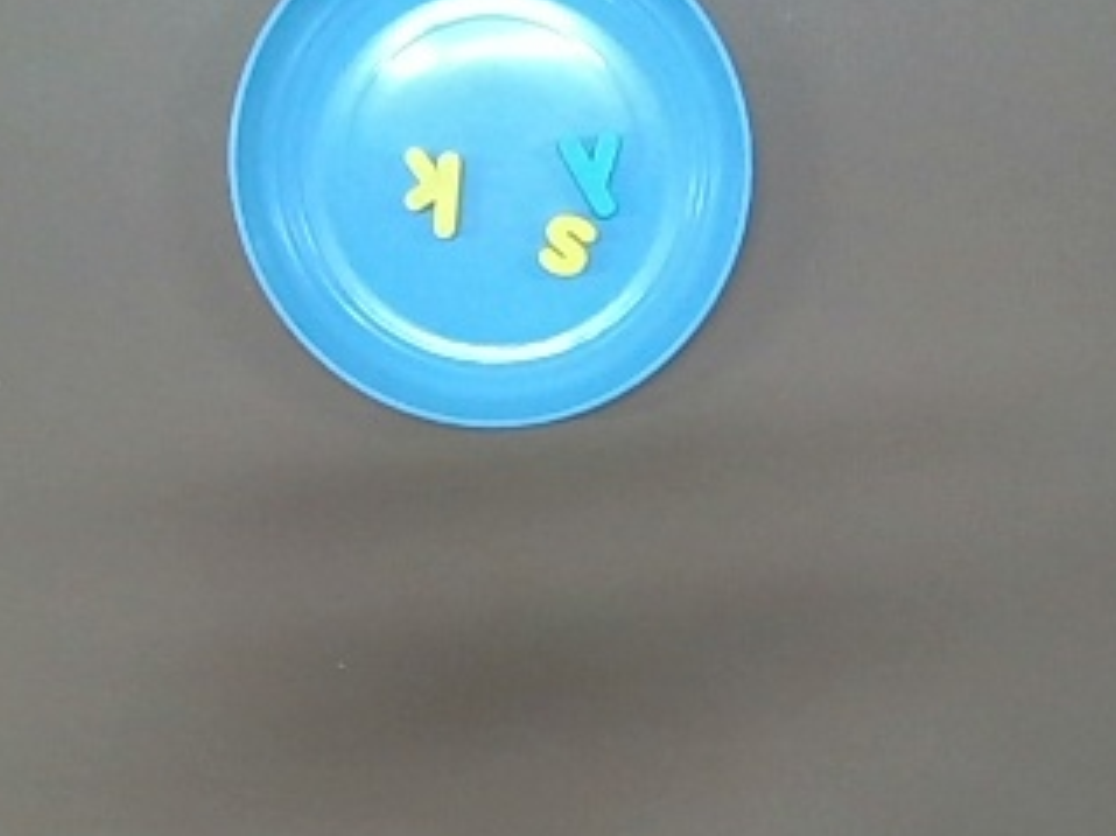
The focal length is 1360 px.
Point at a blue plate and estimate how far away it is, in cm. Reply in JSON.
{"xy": [491, 162], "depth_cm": 53.1}
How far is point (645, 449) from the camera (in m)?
0.562
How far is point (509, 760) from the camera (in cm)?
59.3
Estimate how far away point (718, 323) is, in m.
0.551
